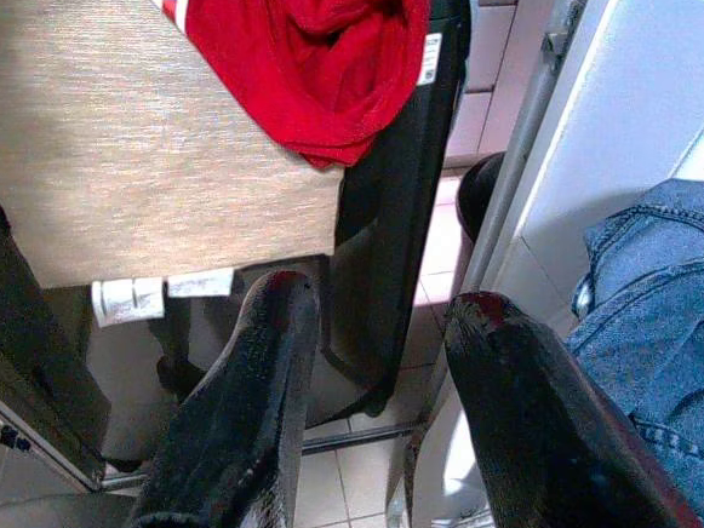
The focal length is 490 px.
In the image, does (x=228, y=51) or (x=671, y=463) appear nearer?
(x=671, y=463)

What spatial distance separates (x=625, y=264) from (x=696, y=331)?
0.044 metres

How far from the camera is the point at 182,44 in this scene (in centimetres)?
36.4

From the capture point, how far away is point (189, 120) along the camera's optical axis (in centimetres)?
40.1

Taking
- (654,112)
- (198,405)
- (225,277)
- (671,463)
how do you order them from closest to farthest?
(198,405) → (671,463) → (654,112) → (225,277)

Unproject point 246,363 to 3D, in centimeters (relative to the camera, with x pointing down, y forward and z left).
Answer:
(1.4, 6.8, 1.5)

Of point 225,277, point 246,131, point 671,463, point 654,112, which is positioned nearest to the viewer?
point 671,463

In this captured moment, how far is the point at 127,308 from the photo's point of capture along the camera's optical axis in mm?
510

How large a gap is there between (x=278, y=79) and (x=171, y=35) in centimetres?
8.5

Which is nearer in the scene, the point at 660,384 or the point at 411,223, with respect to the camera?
the point at 660,384

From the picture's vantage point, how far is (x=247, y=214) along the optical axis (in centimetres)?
47.4

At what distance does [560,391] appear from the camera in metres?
0.068

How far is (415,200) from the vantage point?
0.522 metres

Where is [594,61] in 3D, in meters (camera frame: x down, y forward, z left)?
(-0.152, 0.368, -0.181)

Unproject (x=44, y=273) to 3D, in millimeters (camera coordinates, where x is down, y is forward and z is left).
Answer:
(9, 478, 305)

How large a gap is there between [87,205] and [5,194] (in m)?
0.065

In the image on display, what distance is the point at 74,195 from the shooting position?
1.402 ft

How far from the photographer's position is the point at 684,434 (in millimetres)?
223

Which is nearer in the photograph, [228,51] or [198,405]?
[198,405]

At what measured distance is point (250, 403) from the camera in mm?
63

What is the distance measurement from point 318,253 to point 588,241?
320mm

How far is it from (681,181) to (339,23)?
9.61 inches

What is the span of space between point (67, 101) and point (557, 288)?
0.447 m
